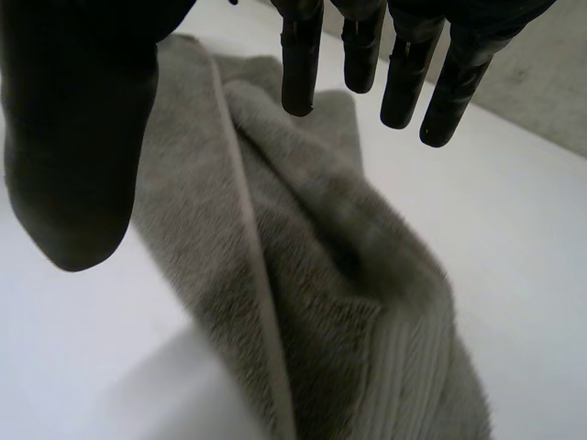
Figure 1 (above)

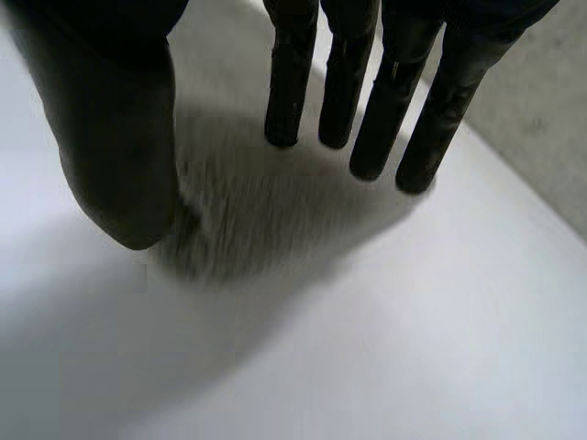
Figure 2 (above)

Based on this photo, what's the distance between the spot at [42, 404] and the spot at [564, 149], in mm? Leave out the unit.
705
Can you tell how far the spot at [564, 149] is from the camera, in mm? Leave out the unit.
567
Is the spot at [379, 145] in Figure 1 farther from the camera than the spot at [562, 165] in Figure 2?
no
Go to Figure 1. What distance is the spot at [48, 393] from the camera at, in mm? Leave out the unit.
207
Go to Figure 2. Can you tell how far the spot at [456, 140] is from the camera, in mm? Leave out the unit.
556
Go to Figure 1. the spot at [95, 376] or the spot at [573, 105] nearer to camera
spot at [95, 376]
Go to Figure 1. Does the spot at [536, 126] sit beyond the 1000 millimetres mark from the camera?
no
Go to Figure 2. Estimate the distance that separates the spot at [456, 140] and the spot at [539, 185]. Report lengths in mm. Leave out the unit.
179
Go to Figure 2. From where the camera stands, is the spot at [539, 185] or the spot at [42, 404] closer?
spot at [42, 404]
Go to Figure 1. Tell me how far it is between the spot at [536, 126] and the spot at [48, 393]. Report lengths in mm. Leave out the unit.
772
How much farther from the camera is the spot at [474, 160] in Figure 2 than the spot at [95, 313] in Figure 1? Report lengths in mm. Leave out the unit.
304
